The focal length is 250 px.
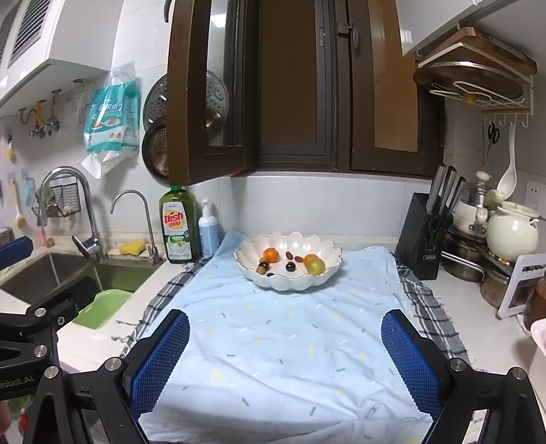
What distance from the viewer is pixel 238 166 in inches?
27.29

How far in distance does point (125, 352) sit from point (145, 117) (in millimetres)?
708

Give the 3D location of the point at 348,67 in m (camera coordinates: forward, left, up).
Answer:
(0.681, -0.238, 0.506)

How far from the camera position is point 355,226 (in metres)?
0.773

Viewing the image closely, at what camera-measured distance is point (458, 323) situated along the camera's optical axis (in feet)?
1.340

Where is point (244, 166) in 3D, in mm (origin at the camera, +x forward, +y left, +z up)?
(729, 84, 164)

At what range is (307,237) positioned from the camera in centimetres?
79.9

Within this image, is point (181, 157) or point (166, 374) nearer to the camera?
point (166, 374)

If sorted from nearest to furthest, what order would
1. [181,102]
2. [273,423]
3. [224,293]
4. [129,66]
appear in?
[273,423] → [181,102] → [224,293] → [129,66]

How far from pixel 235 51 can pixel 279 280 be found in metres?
0.642

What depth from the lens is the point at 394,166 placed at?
0.762m

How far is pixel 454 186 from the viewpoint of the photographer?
48.8cm

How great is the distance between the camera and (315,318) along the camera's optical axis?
1.576 ft

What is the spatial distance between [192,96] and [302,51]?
534mm

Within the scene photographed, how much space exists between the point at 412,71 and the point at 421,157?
0.319 m

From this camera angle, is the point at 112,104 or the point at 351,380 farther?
the point at 112,104

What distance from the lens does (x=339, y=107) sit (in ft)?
2.387

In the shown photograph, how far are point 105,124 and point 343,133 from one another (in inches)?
31.66

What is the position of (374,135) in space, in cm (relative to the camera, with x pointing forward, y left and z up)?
(73.9, -32.5, 28.6)

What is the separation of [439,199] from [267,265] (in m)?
0.482

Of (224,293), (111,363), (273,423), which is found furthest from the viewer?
(224,293)

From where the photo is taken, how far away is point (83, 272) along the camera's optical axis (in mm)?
716

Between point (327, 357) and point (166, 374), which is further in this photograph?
point (327, 357)
